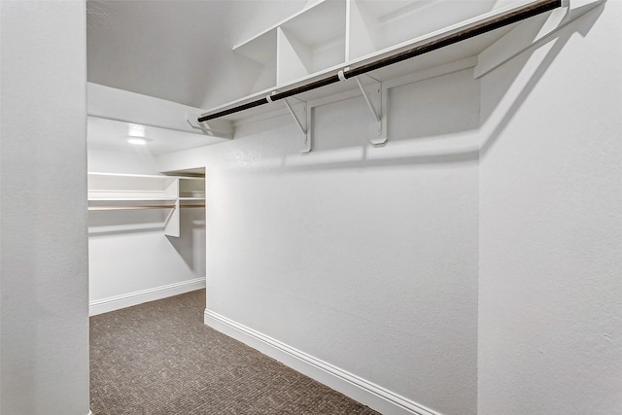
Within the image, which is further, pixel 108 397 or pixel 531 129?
pixel 108 397

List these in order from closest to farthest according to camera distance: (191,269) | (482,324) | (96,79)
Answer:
(482,324) < (96,79) < (191,269)

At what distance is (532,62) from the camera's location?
1.22 meters

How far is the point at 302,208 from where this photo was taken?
93.0 inches

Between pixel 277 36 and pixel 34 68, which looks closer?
pixel 34 68

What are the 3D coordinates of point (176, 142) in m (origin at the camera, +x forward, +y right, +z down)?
(3.17, -1.43, -0.69)

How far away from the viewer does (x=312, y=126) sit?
2281 millimetres

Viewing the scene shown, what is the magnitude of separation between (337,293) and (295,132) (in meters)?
1.29

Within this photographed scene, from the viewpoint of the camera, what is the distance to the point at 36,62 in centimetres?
105

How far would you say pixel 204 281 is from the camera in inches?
185

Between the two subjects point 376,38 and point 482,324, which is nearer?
point 482,324

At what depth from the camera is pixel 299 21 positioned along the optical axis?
200 cm

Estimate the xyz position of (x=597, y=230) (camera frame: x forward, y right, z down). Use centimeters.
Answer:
(98, 93, 8)

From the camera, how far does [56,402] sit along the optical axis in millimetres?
1111

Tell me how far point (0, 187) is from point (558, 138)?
1959 mm

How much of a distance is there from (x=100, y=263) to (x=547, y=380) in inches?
167

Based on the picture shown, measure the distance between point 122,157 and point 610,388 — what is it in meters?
4.61

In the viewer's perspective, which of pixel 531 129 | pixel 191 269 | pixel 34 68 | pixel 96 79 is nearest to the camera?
pixel 34 68

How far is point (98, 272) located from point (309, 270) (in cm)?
287

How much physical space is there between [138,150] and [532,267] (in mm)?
4100

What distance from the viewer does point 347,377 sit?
209 centimetres

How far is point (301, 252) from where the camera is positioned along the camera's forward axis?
2381 millimetres

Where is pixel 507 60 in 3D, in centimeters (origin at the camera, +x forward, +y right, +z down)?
(134, 88, -66)
